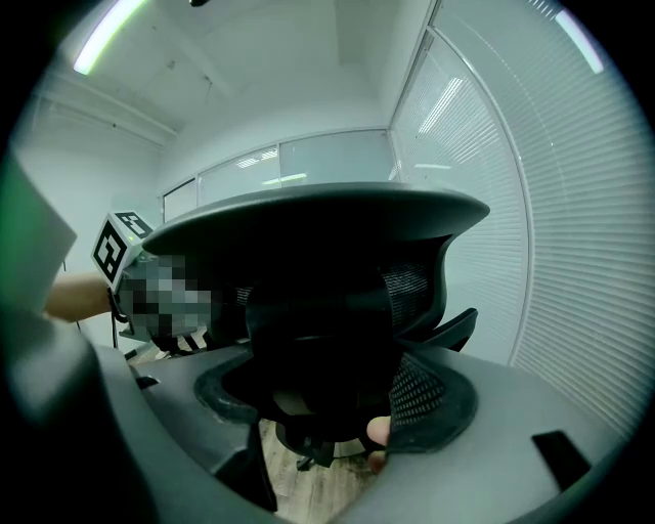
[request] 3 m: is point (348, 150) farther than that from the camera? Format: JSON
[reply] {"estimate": false}
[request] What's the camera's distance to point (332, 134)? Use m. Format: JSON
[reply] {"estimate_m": 1.50}
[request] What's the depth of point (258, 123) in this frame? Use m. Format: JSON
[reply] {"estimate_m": 1.53}
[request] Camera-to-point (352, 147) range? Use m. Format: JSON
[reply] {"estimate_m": 1.50}
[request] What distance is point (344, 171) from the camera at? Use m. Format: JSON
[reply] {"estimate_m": 1.53}
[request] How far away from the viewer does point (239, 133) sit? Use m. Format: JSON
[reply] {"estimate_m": 1.56}
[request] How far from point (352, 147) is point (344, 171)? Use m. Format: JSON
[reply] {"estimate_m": 0.32}
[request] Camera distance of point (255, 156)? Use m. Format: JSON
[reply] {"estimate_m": 1.57}
